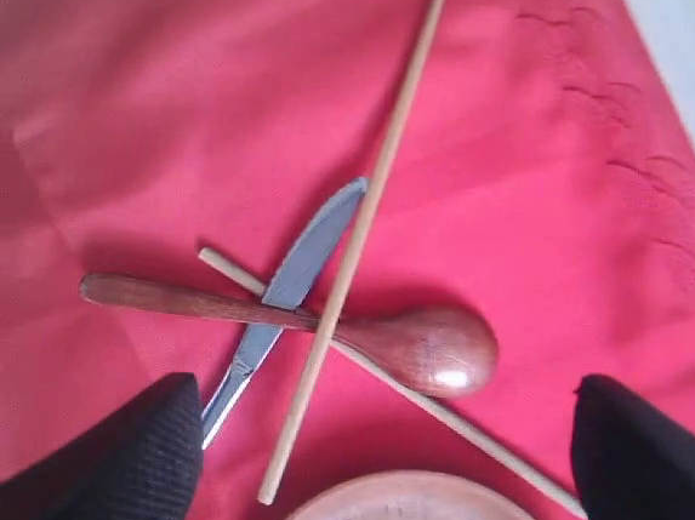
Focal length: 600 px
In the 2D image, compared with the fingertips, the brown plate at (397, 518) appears lower.
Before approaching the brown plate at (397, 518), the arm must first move 6 millimeters to the right and 123 millimeters down.
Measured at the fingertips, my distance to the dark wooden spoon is 129 millimeters.
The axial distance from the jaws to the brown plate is 98 millimeters.
